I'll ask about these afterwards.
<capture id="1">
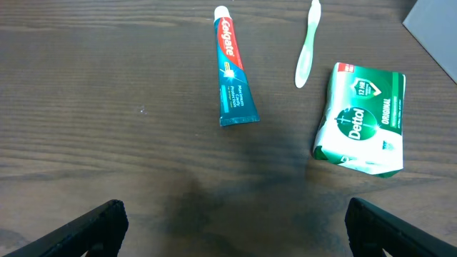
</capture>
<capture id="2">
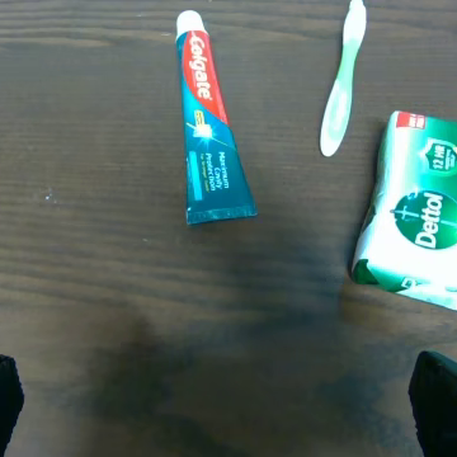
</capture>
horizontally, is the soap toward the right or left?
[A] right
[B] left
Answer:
[A] right
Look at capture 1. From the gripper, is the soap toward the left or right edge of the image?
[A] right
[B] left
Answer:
[A] right
